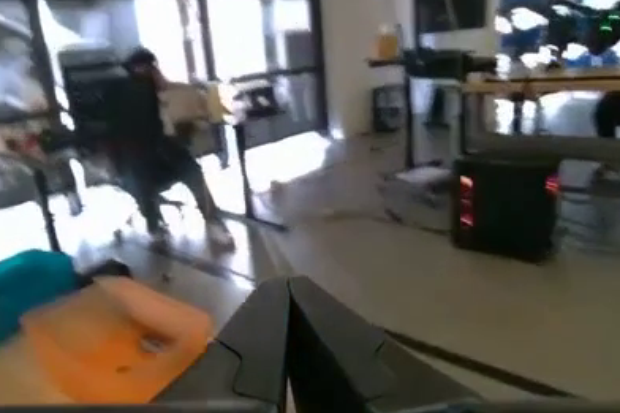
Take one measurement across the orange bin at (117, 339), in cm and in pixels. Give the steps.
Actual span ≈ 16.3 cm
Opposite edges: (48, 376), (192, 307)
Span in the image = √((192 - 48)² + (376 - 307)²) = 160 px
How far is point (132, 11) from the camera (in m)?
4.278
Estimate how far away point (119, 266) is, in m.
0.756
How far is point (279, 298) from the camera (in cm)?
9.2
